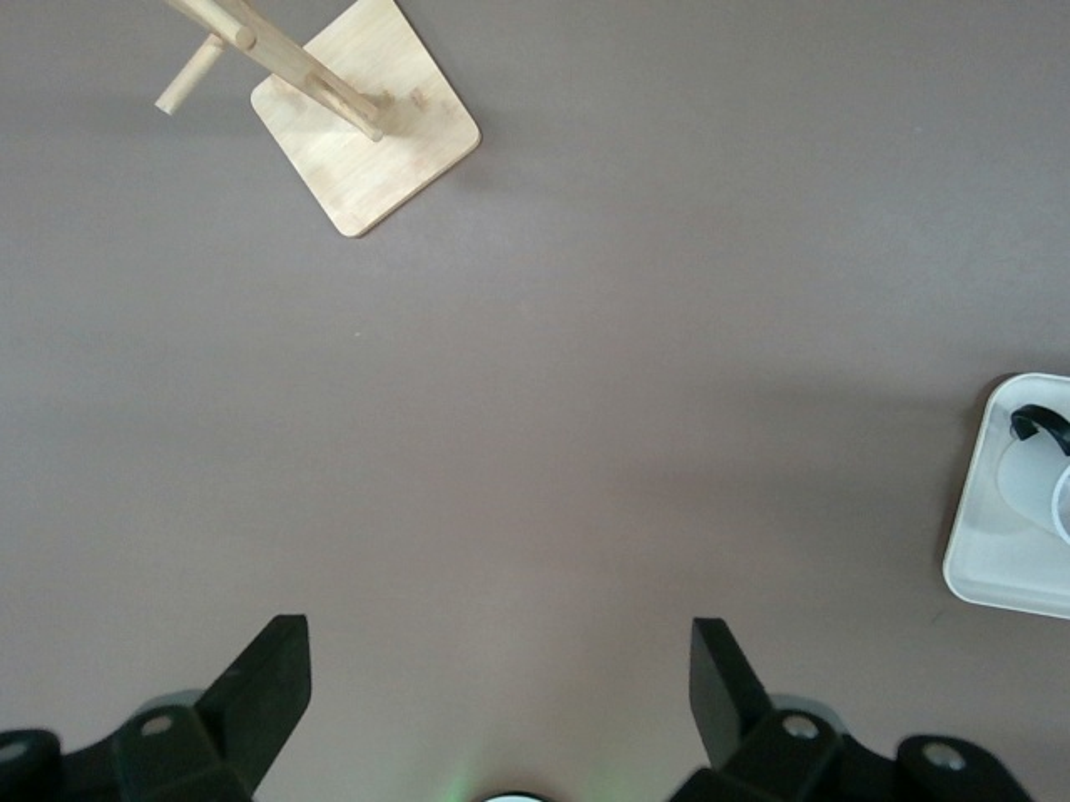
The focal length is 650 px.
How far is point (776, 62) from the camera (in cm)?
55.3
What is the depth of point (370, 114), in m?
0.568
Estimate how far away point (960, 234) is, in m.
0.561
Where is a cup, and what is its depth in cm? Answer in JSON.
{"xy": [1034, 463], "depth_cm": 54.6}
